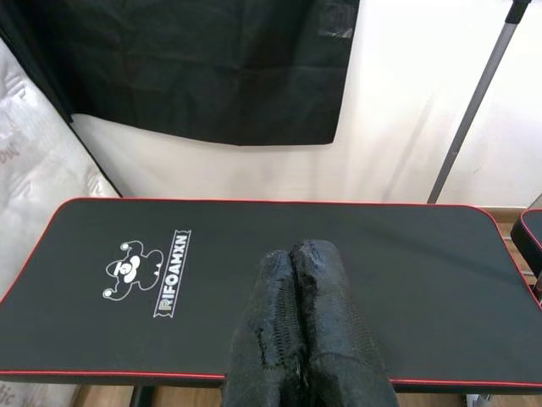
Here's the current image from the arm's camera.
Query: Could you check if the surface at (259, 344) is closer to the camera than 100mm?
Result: yes
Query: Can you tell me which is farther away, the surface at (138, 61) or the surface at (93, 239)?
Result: the surface at (138, 61)
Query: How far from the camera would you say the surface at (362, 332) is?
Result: about 67mm
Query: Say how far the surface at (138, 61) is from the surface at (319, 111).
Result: about 399mm
